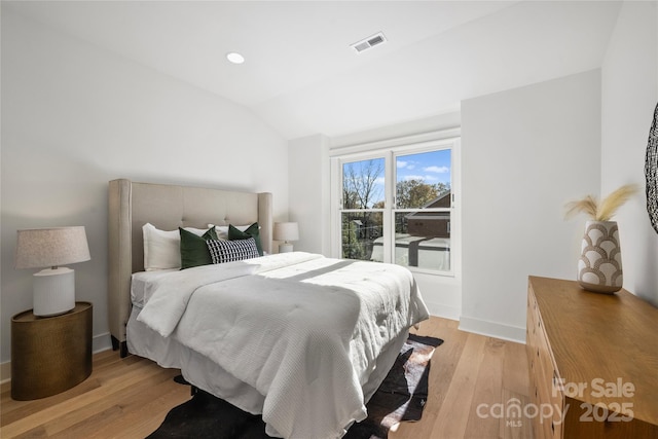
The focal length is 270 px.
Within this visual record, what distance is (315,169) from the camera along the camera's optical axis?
13.4 feet

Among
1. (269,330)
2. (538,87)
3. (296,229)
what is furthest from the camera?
(296,229)

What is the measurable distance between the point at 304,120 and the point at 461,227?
2459mm

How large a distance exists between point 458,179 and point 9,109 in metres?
4.04

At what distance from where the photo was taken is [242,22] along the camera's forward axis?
223cm

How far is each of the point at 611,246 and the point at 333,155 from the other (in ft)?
10.6

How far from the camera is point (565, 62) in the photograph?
7.43 ft

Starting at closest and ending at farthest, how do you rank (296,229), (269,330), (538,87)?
(269,330)
(538,87)
(296,229)

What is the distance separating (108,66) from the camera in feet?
8.02

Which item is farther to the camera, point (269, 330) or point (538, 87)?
point (538, 87)

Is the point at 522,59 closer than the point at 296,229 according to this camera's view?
Yes

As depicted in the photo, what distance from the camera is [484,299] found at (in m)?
2.75

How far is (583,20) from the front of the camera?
1970mm

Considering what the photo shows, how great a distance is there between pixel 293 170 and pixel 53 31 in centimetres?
279

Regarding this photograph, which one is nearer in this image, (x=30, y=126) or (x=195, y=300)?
(x=195, y=300)

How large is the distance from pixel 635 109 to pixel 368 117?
241cm

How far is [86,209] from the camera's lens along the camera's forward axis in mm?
2312

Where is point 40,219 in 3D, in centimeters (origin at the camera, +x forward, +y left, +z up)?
(207, 220, 0)

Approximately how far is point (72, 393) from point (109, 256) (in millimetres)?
1034

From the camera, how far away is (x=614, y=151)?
194 centimetres

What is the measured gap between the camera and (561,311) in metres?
1.20

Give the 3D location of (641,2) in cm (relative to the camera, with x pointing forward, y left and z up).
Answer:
(152, -174, 121)

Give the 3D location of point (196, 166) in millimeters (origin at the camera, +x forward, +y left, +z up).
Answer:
(3109, 1510, 611)
